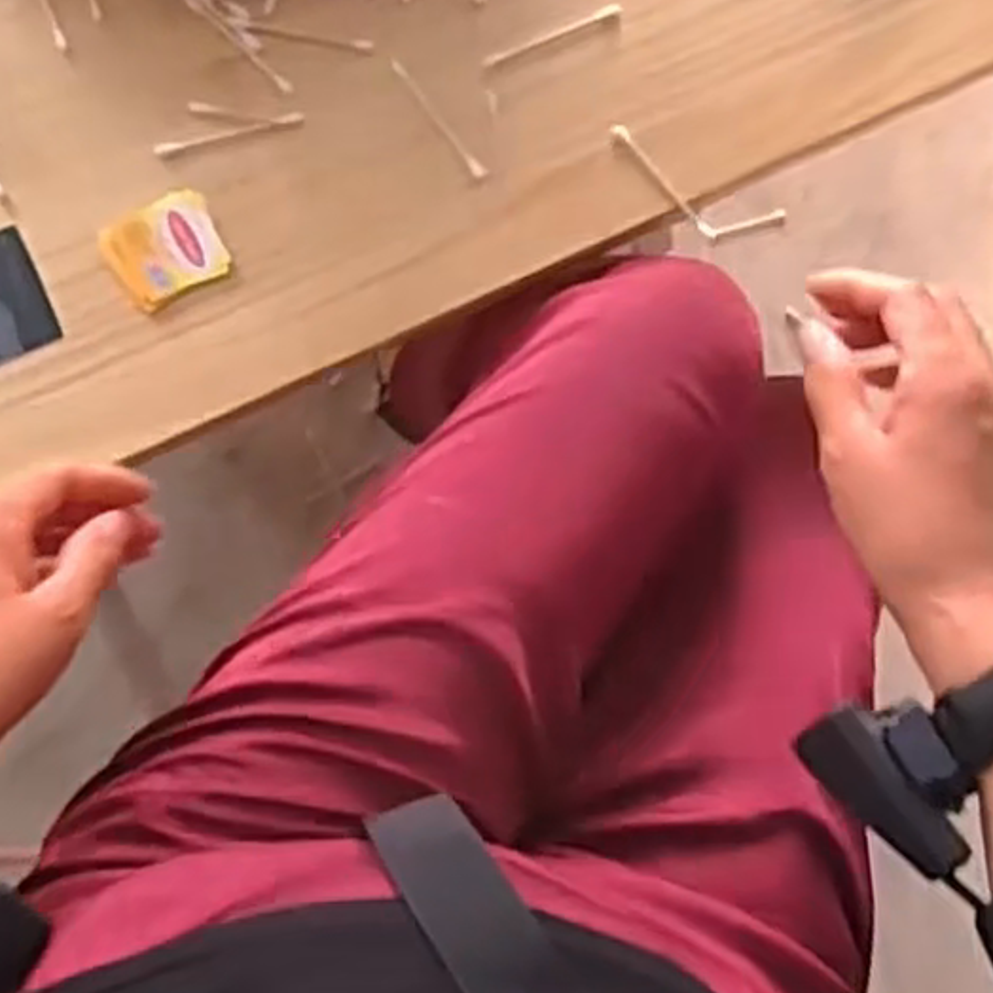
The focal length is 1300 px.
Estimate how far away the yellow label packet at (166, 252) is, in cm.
61.7
